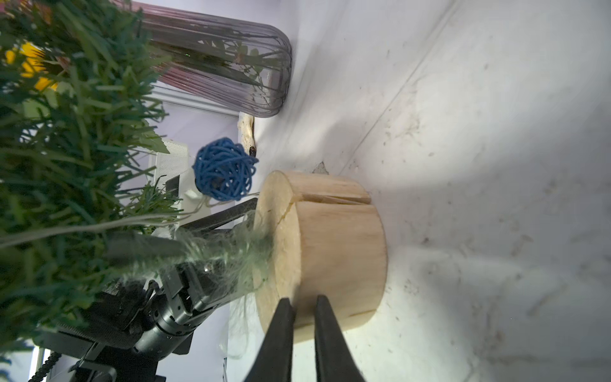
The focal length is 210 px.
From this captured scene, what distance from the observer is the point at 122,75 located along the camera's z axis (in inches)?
4.02

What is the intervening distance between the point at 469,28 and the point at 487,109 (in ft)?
0.105

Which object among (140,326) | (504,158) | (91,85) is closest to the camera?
(504,158)

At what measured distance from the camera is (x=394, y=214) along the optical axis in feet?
0.361

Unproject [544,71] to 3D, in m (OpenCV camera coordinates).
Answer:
(0.071, -0.032, 0.063)

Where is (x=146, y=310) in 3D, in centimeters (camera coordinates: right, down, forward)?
(-15.8, 11.7, 21.7)

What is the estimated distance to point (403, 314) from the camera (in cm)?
10.2

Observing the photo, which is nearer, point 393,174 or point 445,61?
point 445,61

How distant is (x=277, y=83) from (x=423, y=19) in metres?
0.196

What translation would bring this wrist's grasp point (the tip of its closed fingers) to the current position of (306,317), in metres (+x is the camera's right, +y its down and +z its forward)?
(0.001, 0.003, -0.001)

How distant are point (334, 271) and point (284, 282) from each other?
0.99 inches

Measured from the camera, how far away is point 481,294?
0.074 meters

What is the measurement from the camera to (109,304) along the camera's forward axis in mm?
202

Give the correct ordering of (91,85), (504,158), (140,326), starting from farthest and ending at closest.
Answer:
(140,326)
(91,85)
(504,158)

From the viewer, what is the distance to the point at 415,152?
3.95 inches

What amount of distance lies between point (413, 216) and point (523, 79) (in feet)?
0.189

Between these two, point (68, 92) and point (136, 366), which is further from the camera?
point (136, 366)

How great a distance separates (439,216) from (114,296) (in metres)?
0.278

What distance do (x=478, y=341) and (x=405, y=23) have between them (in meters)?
0.133

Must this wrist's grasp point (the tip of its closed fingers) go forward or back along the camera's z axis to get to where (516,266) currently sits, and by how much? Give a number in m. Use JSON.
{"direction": "back", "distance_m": 0.029}

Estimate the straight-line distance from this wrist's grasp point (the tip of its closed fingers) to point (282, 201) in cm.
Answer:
5.0

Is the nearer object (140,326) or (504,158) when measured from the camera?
(504,158)

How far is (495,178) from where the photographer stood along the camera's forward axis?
0.236 ft

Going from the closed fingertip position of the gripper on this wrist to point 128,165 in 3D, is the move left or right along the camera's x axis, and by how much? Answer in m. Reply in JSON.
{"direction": "left", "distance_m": 0.087}

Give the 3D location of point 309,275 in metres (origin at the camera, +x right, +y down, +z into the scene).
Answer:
(0.003, 0.036, 0.094)

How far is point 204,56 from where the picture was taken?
244mm

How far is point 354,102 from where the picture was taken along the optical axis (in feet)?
0.476
